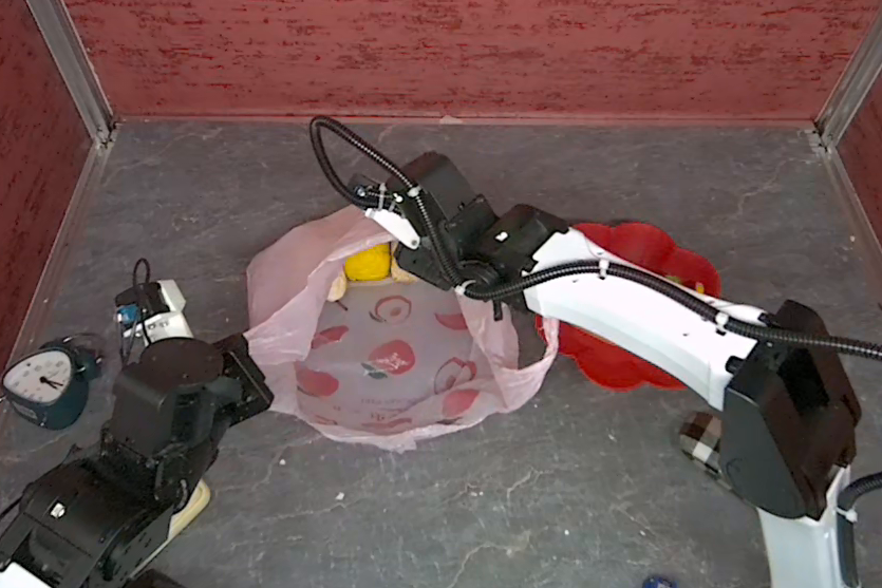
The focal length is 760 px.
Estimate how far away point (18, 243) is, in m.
1.041
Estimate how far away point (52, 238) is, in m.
1.138
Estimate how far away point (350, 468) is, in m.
0.884
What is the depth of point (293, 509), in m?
0.855
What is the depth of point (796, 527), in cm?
56.2
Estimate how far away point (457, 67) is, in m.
1.184
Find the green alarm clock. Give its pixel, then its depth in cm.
(40, 381), 89.7 cm
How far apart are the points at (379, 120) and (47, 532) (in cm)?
86.3
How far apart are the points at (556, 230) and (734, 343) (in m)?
0.171
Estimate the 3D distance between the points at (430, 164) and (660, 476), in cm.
48.7
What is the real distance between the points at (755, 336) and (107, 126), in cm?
108.0
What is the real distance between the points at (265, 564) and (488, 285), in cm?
43.4
